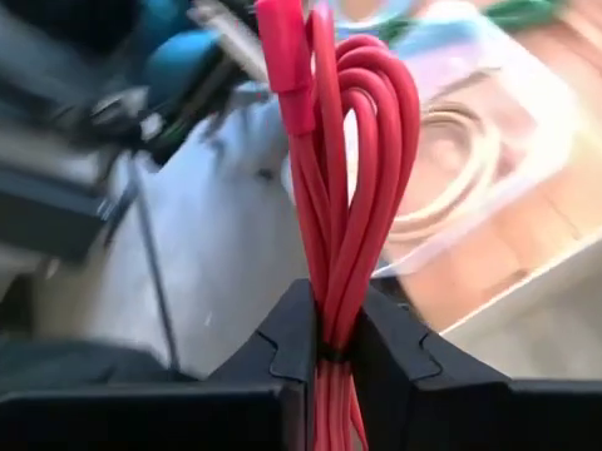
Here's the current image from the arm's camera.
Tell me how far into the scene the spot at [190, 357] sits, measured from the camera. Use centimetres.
187.7 centimetres
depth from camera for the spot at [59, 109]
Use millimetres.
539 millimetres
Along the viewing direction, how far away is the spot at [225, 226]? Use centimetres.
187.4 centimetres
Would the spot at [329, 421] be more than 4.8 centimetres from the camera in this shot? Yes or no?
yes
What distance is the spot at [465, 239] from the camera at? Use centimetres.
34.7 centimetres
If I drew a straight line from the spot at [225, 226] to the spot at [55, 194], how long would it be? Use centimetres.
127.0 centimetres
